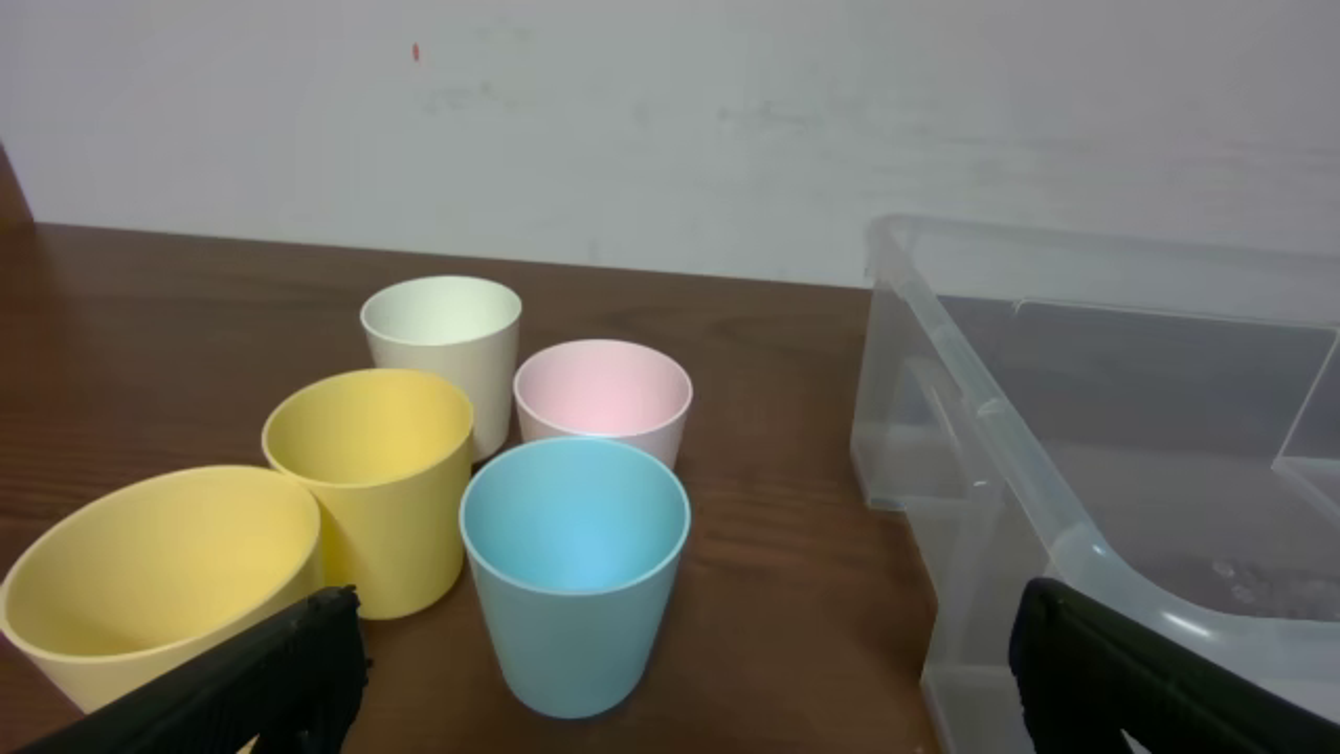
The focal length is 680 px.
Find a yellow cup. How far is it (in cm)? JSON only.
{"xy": [365, 436], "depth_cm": 31.3}
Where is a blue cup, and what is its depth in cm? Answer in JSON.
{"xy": [574, 505], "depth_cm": 27.8}
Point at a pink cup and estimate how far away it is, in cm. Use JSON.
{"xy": [601, 388], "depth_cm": 36.9}
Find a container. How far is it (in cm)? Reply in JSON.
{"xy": [1096, 432], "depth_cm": 41.6}
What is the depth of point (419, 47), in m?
0.514
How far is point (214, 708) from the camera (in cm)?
6.7
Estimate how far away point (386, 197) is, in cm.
57.6
